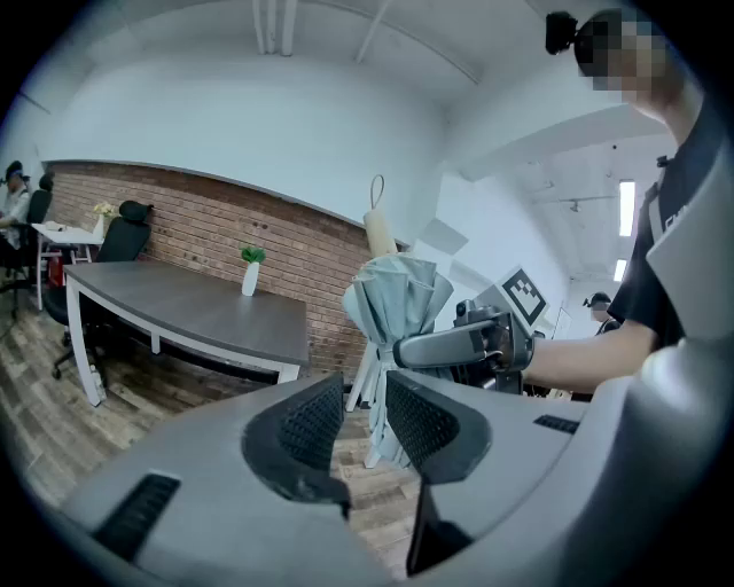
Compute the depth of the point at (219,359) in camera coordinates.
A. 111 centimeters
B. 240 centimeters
A.
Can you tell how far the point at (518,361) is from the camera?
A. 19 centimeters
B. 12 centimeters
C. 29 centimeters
B.
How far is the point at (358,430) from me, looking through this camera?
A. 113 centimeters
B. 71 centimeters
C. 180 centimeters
A.
